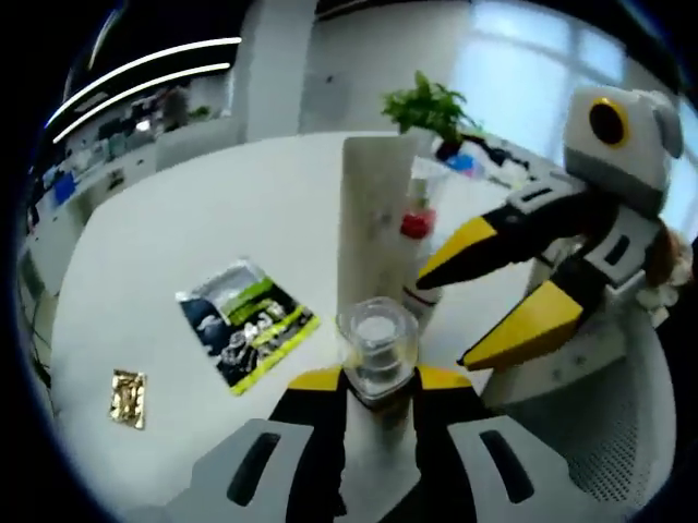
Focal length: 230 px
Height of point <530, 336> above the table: 15.0 cm.
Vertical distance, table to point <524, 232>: 16.2 cm.
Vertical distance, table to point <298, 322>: 0.0 cm.
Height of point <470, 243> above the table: 14.9 cm.
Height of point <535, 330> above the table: 15.2 cm.
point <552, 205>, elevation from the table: 17.8 cm.
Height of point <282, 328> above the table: 0.0 cm.
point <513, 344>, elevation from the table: 14.6 cm.
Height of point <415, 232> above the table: 12.1 cm.
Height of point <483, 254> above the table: 14.7 cm.
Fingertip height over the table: 8.2 cm.
